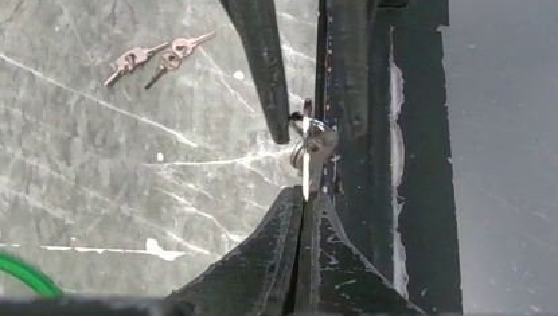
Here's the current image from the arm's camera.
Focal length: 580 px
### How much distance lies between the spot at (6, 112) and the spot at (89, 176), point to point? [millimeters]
approximately 102 mm

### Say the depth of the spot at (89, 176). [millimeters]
approximately 515 mm

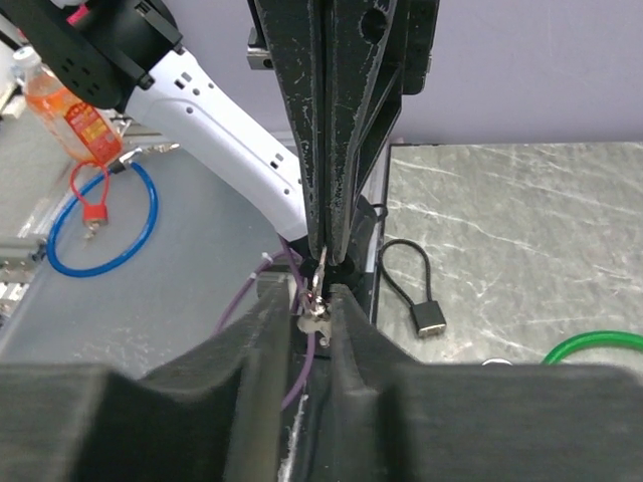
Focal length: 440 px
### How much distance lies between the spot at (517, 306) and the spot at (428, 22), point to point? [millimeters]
approximately 418 mm

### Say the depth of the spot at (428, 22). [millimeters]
approximately 154 mm

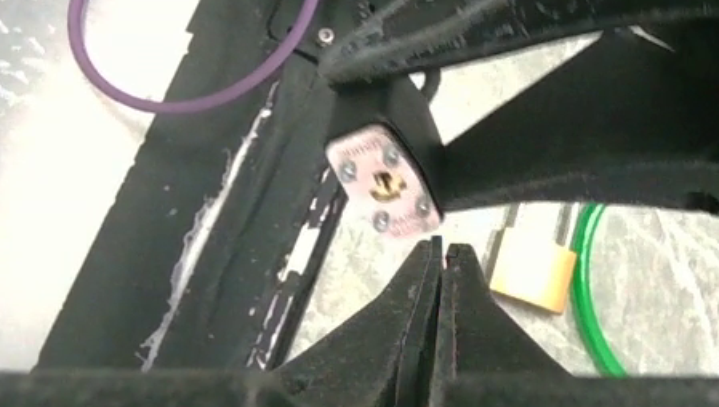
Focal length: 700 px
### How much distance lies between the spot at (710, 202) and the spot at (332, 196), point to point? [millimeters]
approximately 336 mm

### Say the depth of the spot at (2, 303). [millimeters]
approximately 411 mm

